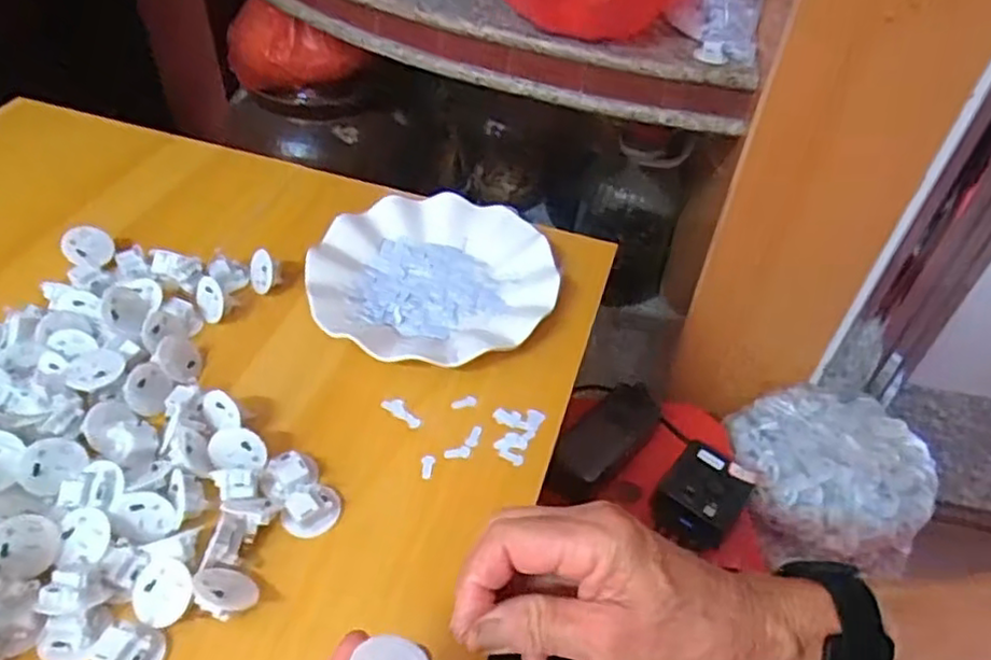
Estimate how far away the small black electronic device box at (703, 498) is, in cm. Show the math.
Edges: (726, 457), (673, 541)
Real size ≈ 9.6 cm
Size in pixels = √((726 - 673)² + (541 - 457)²) = 99 px
Focal length ≈ 720 px
Depth = focal length · real size / size in pixels = 720 · 9.6 / 99 = 69.8 cm
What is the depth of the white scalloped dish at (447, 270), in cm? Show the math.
Edges: (304, 280), (560, 280)
Real size ≈ 19.6 cm
Size in pixels = 560 - 304 = 256 px
Depth = focal length · real size / size in pixels = 720 · 19.6 / 256 = 55.1 cm
